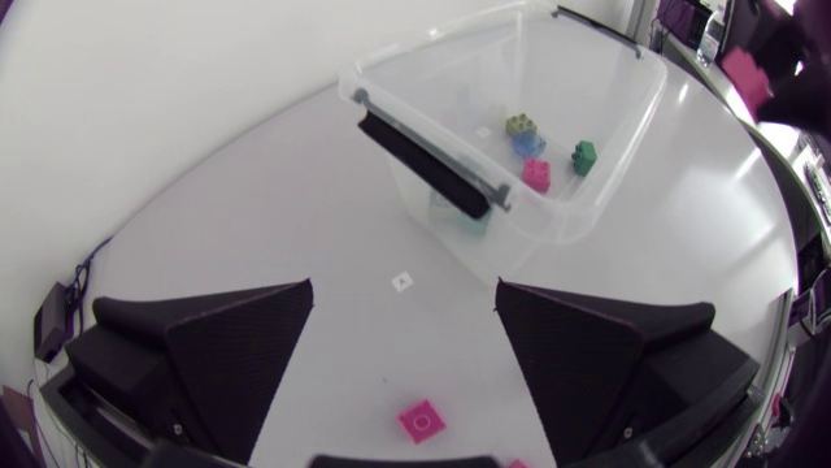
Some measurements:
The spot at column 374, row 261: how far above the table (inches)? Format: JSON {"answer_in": 0.0}
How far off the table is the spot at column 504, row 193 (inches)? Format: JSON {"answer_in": 6.7}
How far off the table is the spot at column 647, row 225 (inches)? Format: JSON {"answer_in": 0.0}
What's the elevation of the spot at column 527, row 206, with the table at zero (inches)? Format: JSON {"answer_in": 6.8}
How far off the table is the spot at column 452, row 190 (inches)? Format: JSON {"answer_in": 6.2}
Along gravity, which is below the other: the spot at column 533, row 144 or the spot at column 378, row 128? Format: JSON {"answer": "spot at column 533, row 144"}
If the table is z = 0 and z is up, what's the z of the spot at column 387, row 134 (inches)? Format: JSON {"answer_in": 6.3}
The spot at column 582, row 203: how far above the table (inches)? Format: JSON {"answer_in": 6.9}
